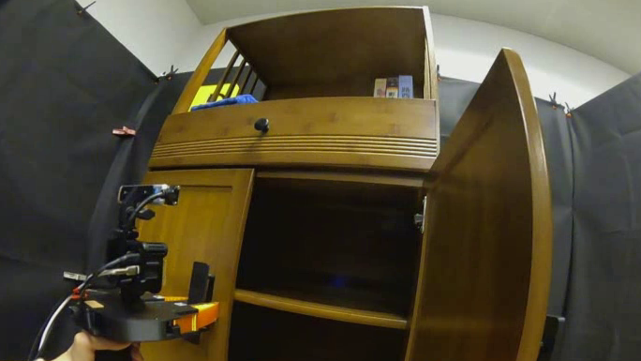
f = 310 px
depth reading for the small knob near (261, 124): 50.9 cm
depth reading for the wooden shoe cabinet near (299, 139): 49.7 cm
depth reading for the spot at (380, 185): 44.6 cm
